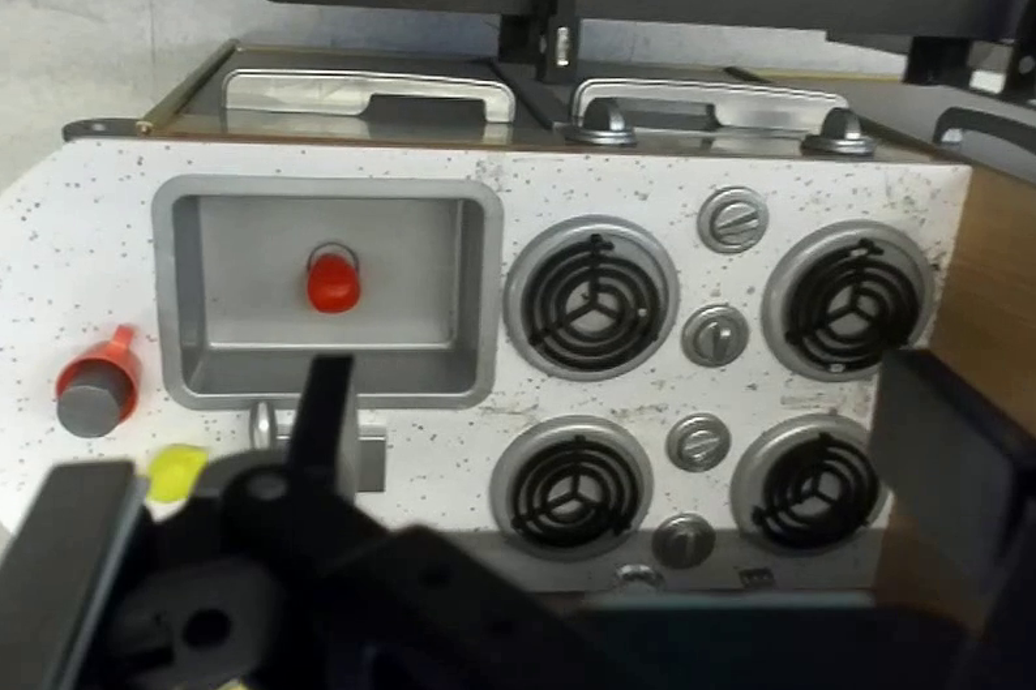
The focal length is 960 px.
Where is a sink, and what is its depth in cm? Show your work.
Position in the image: (329, 185)
Edge pixels: (155, 292), (500, 292)
Size in the image = 500 - 155 = 345 px
True size: about 25.2 cm
Depth = focal length * true size / size in the image = 960 * 25.2 / 345 = 70.1 cm
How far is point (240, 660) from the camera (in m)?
0.113
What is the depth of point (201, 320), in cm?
72.6
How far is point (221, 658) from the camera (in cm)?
11.4
